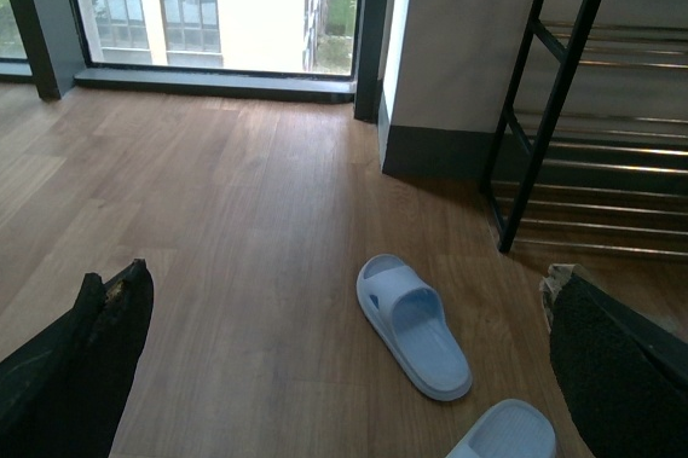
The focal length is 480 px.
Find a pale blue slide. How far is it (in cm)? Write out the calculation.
Location: (402, 307)
Endpoints: (370, 259), (463, 393)
Apparent size = √((463 − 370)² + (393 − 259)²) = 163 px
True size ≈ 23.8 cm
Depth = focal length × true size ÷ apparent size = 480 × 23.8 ÷ 163 = 70.1 cm
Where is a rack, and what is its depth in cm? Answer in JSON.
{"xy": [547, 133], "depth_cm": 66.9}
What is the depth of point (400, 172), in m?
1.060
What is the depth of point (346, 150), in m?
1.163
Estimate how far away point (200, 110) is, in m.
1.338
